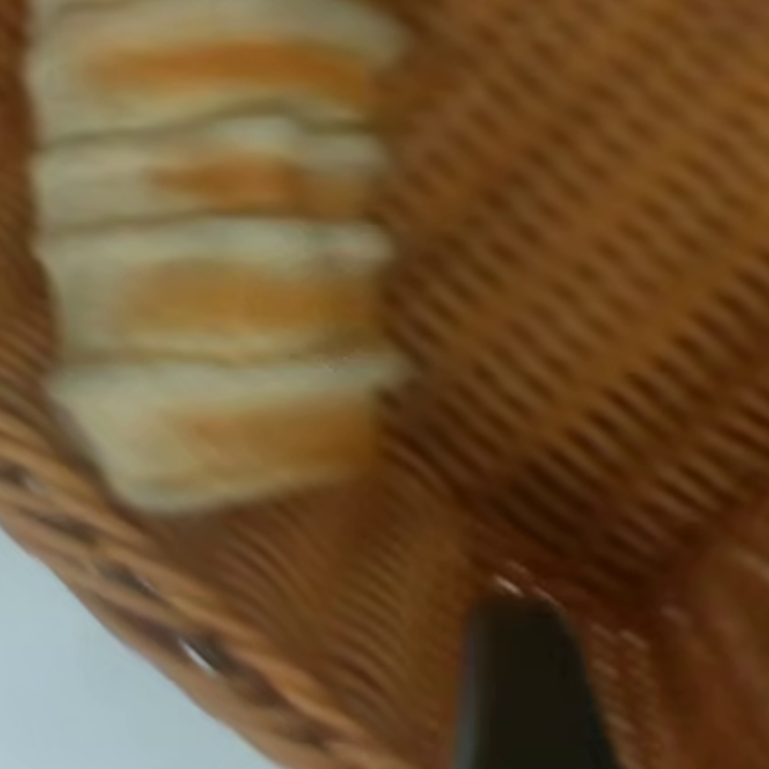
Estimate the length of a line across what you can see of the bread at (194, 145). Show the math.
Real size: about 5.9 cm
Edges: (40, 145), (383, 145)
Apparent size = 383 - 40 = 343 px
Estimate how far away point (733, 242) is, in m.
0.276
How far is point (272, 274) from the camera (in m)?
0.220
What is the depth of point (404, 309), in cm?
28.3
